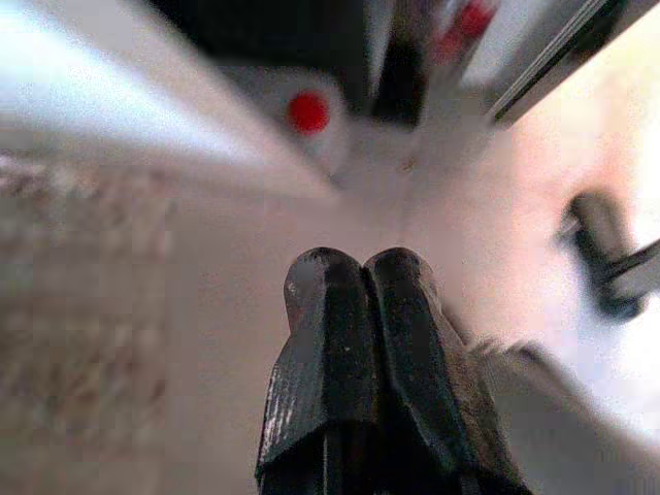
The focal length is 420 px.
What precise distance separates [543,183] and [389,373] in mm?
641

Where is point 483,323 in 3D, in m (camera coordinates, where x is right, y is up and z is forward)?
(0.230, -0.116, 0.635)

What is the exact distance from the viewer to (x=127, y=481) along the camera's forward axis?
0.754 meters

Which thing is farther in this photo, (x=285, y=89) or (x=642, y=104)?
(x=642, y=104)

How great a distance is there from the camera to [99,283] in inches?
28.86

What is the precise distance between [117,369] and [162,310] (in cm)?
14.2

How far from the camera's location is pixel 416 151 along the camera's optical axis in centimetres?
63.3

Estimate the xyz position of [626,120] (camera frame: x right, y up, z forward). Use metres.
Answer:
(0.421, 0.180, 0.595)

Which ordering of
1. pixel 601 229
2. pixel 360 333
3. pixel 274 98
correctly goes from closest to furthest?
pixel 360 333
pixel 274 98
pixel 601 229

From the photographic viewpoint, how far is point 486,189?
2.052 ft

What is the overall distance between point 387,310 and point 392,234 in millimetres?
582

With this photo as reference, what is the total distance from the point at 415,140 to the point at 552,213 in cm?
22.8

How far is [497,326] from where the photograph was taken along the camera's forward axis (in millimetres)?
632

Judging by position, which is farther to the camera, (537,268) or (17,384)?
(17,384)

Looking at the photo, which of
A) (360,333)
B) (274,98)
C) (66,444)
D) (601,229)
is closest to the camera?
(360,333)

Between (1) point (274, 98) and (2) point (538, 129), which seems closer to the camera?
(1) point (274, 98)

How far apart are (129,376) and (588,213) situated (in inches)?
30.67

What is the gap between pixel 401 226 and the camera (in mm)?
644

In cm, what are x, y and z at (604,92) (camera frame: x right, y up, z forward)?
(39.1, 22.0, 59.6)

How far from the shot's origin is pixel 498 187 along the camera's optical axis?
62.3cm

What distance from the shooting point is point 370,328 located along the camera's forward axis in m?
0.068

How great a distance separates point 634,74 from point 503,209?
10.13 inches

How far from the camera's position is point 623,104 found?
595 millimetres
